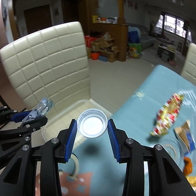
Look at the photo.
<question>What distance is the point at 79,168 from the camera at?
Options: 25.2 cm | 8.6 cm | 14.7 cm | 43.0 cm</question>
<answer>14.7 cm</answer>
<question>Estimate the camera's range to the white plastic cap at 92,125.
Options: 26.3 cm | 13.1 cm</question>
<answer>13.1 cm</answer>
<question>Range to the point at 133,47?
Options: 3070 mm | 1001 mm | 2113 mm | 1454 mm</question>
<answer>2113 mm</answer>
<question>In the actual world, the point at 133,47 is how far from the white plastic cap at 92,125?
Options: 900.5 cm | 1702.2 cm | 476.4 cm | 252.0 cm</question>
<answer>252.0 cm</answer>
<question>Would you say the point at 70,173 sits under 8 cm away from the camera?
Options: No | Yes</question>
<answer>No</answer>
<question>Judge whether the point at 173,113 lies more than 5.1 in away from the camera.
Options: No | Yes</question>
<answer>Yes</answer>
